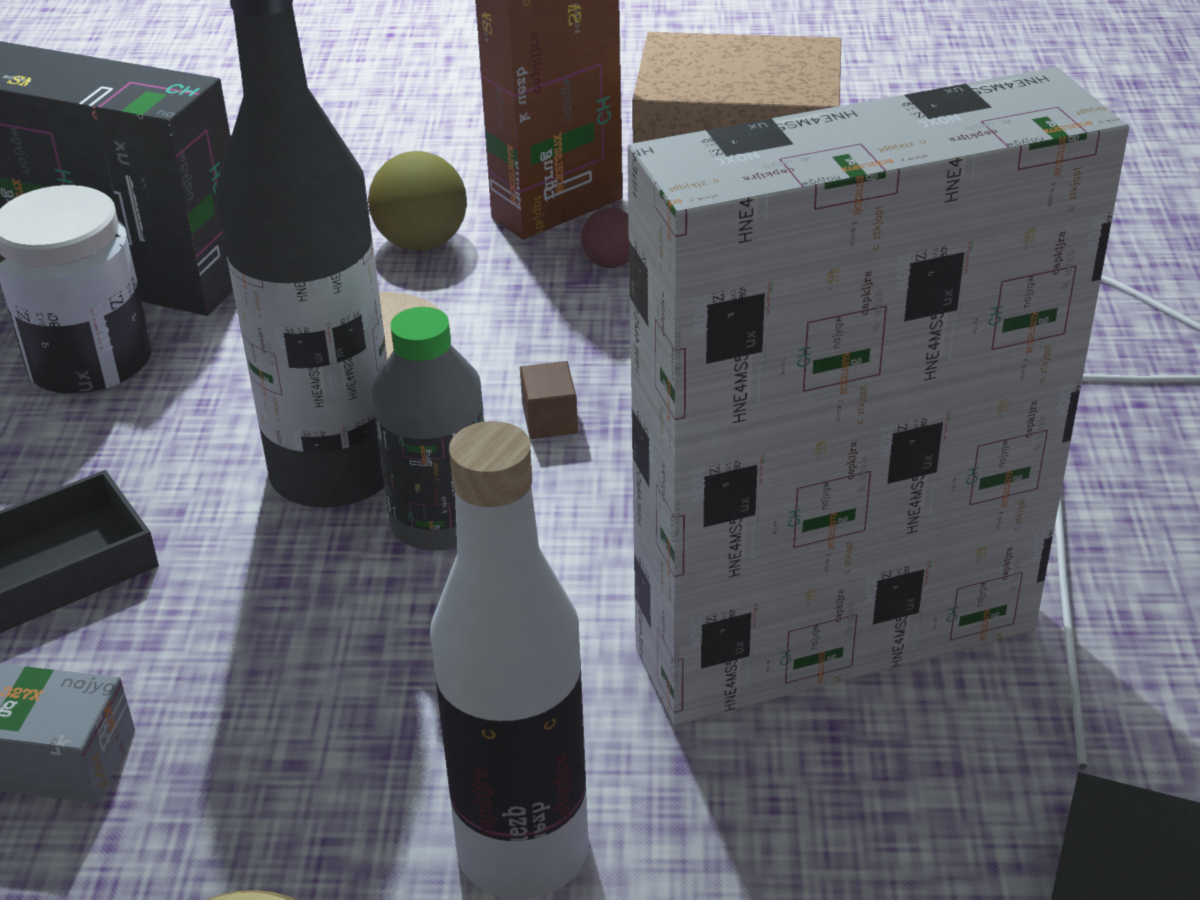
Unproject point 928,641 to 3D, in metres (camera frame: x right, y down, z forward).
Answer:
(0.163, 0.095, 0.856)

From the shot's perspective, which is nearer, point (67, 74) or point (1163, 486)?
point (1163, 486)

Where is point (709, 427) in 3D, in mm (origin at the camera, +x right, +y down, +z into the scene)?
(46, -9, 725)

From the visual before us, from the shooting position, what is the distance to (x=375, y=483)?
0.972 m

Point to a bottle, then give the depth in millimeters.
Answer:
(508, 680), 671 millimeters

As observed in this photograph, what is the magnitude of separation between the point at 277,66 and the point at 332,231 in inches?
3.40

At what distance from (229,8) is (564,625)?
97.9cm

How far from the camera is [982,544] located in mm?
825

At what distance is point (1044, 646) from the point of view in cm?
87.0

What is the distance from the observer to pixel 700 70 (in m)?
1.185

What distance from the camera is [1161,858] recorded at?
2.407ft

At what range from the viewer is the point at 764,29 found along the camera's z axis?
1.435 meters

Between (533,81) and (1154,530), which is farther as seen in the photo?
(533,81)

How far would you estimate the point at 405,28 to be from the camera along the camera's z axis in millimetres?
1453

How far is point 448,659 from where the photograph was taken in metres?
0.678

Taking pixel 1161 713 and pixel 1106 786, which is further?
pixel 1161 713

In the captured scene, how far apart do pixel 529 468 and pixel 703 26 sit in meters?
0.889

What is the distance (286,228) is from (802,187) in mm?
300

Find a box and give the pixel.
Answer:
[857,379]
